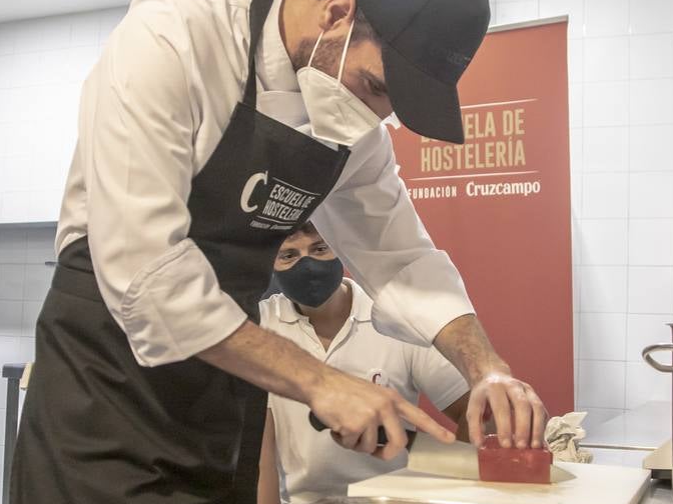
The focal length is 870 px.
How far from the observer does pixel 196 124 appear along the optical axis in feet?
4.04

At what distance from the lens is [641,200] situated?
3745mm

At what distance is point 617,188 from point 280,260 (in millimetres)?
2066

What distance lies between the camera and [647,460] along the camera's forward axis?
1.31m

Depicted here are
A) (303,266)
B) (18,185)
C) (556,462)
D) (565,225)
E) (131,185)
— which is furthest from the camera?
(18,185)

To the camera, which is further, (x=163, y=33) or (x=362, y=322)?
(x=362, y=322)

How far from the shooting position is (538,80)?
357 centimetres

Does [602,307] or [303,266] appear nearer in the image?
[303,266]

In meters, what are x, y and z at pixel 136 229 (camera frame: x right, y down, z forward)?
(-0.23, -0.03, 1.03)

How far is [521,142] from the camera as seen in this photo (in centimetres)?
357

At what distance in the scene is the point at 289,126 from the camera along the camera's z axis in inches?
51.9

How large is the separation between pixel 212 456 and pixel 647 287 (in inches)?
114

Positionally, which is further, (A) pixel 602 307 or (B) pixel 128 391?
(A) pixel 602 307

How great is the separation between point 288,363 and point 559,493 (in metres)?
0.37

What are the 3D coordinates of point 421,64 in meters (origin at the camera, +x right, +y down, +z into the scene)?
(0.13, -0.28, 1.31)

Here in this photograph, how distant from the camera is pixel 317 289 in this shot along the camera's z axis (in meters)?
2.30

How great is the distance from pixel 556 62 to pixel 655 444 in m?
2.10

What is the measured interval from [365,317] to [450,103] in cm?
104

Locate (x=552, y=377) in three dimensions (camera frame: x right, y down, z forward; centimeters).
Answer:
(84, 49, 336)

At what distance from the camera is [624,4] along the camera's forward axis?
3.87 meters

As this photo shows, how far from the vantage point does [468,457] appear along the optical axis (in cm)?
120

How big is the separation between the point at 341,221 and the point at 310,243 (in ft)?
2.04

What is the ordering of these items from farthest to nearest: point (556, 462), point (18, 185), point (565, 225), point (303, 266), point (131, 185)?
point (18, 185) > point (565, 225) > point (303, 266) > point (556, 462) > point (131, 185)
